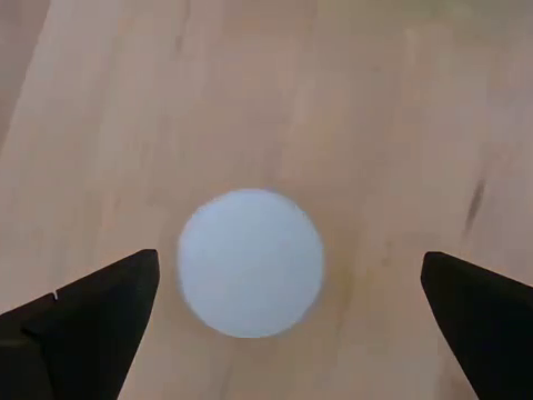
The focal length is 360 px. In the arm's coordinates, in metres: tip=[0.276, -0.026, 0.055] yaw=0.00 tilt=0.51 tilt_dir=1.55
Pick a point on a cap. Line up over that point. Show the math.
Cap: pixel (251, 263)
Going straight down, the gripper lands at: (278, 266)
Gap right in the picture: about -0.008 m
Gap up in the picture: about 0.001 m
Picture right, in the arm's axes = (cos(yaw), sin(yaw)) = (cos(0.00), sin(0.00)) = (1.000, 0.000)
Picture up, in the arm's axes = (-sin(yaw), cos(yaw)) = (0.000, 1.000)
Move = gap right * picture right + gap up * picture up = -0.008 * (1.000, 0.000) + 0.001 * (0.000, 1.000) = (-0.008, 0.001) m
Target = tip + move = (0.276, -0.026) + (-0.008, 0.001) = (0.268, -0.025) m
Distance to move = sqrt((-0.008)^2 + 0.001^2) = 0.008 m
Lined up already (within 0.02 m)? 0.008 < 0.02, so yes
